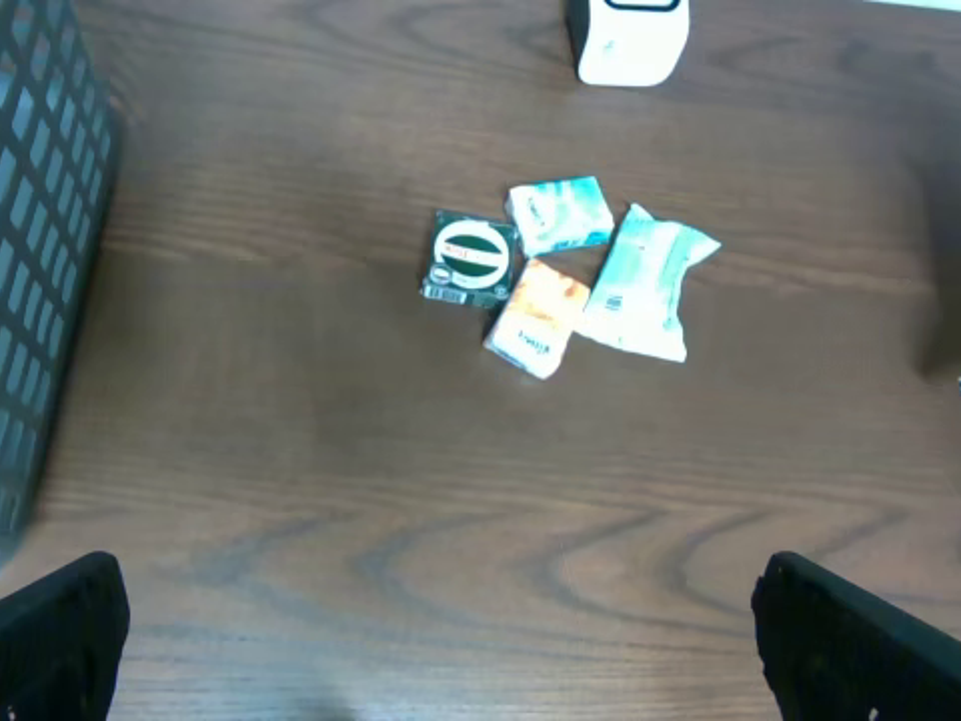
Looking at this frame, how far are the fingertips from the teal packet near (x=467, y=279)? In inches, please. 15 inches from the fingertips.
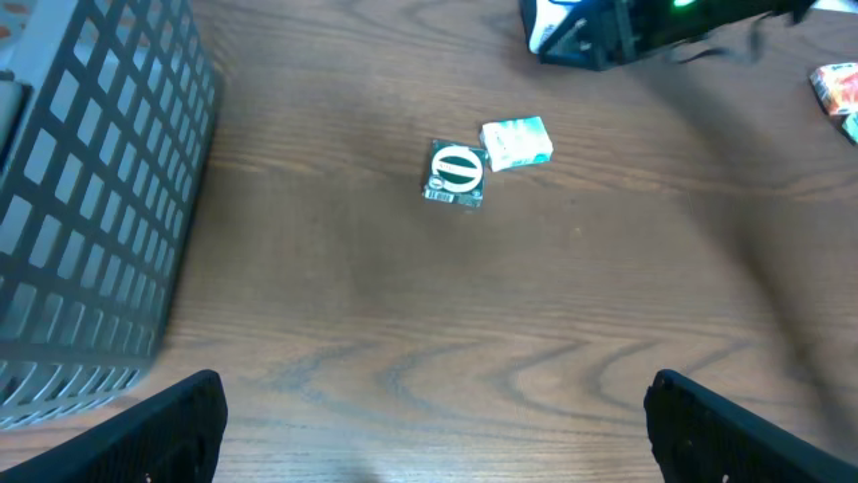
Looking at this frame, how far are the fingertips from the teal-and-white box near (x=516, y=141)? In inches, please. 17 inches from the fingertips.
